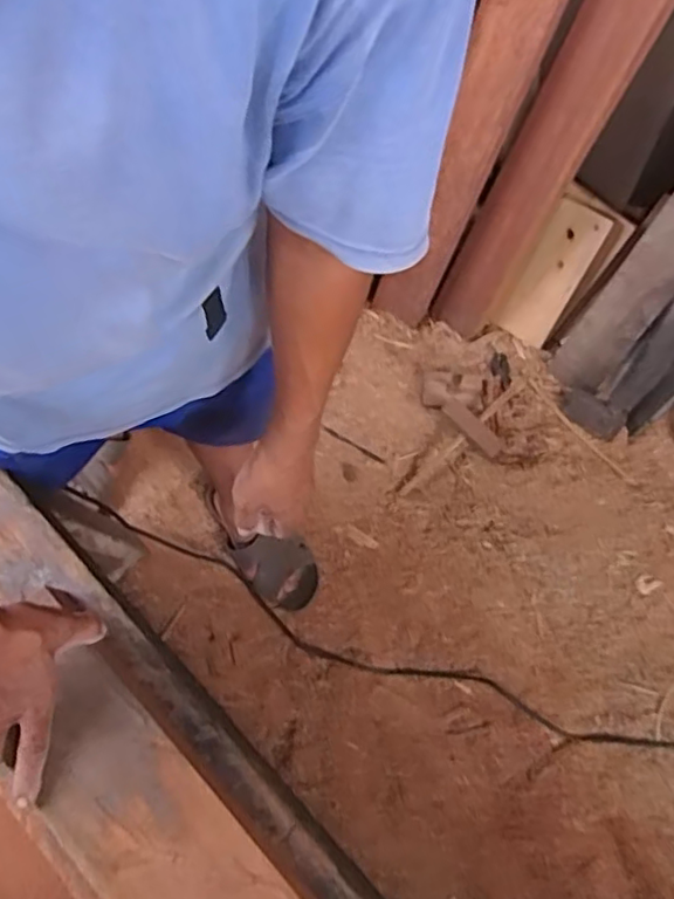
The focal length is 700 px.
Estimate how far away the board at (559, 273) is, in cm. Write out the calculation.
Opposite edges: (590, 209), (514, 336)
Real size: about 28.6 cm
Size in the image = sqrt((590 - 514)^2 + (336 - 209)^2) = 148 px
Distance from the camera = focal length * real size / size in the image = 700 * 28.6 / 148 = 135.3 cm
